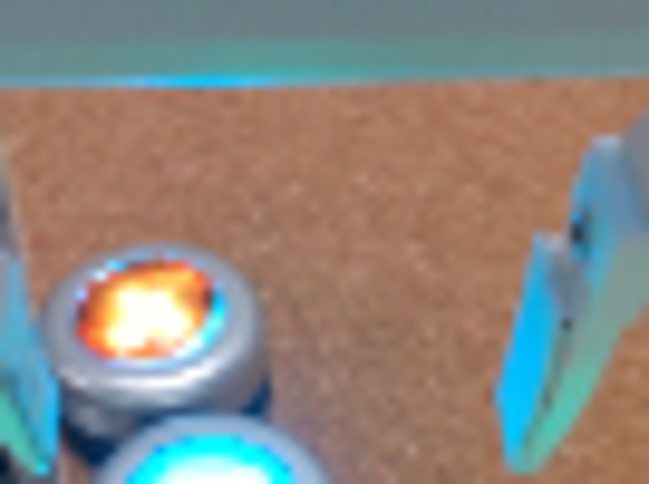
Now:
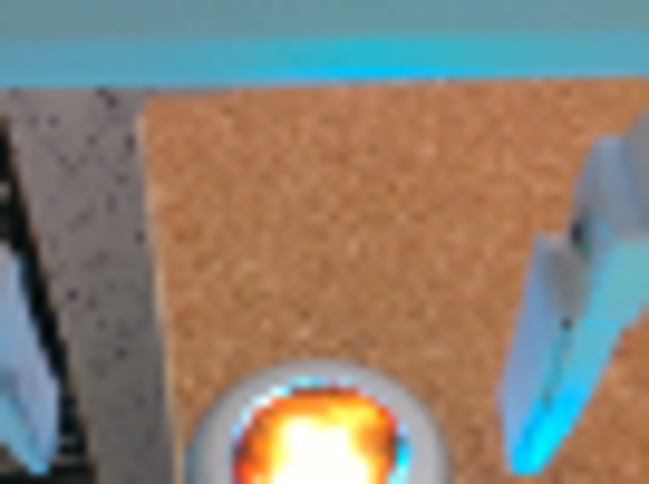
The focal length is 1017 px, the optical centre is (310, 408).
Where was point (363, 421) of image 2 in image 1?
[183, 282]
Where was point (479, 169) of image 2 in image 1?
[299, 100]
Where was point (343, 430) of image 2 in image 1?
[167, 292]
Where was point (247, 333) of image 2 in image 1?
[98, 247]
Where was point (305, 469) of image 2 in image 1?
[135, 323]
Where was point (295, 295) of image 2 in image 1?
[140, 213]
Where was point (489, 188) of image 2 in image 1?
[308, 115]
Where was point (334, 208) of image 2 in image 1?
[172, 141]
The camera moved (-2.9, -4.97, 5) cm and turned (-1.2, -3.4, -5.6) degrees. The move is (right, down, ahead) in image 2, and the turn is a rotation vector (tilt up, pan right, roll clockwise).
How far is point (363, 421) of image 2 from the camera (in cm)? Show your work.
In image 1: (183, 282)
Lens distortion: small
With the camera's turn undone = (183, 282) rotated by (1.2, 3.4, 5.6) degrees = (257, 252)
Shift in y = 252 − 421 = -169 px
Pixels from centre = 252 − 408 = -156 px
Depth = (focal length × move down − pixels from centre × move ahead) ÷ shift = (1017 × (-4.97) − (-156) × 5) ÷ (-169) = (-5054.49 − (-780)) ÷ (-169) = -4274.49 ÷ (-169) = 25.3 cm
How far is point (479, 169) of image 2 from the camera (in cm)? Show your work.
In image 1: (299, 100)
Lens distortion: small
With the camera's turn undone = (299, 100) rotated by (1.2, 3.4, 5.6) degrees = (391, 79)
Shift in y = 79 − 169 = -90 px
Pixels from centre = 79 − 408 = -329 px
Depth = (focal length × move down − pixels from centre × move ahead) ÷ shift = (1017 × (-4.97) − (-329) × 5) ÷ (-90) = (-5054.49 − (-1645)) ÷ (-90) = -3409.49 ÷ (-90) = 37.9 cm
